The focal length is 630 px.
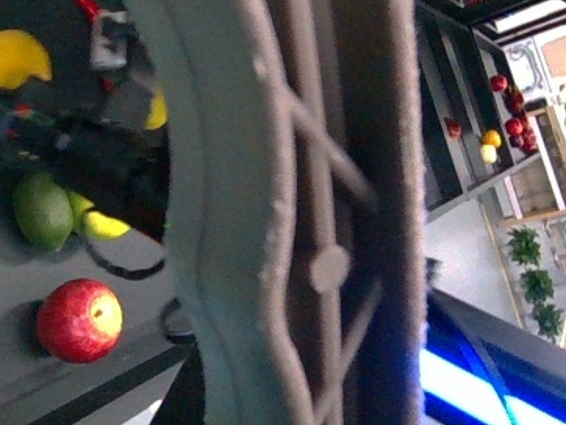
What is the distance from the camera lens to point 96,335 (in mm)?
561

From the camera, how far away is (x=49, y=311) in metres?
0.555

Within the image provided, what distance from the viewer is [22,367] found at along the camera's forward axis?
0.549 metres

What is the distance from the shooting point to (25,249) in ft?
1.904

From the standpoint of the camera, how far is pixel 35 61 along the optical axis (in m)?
0.589
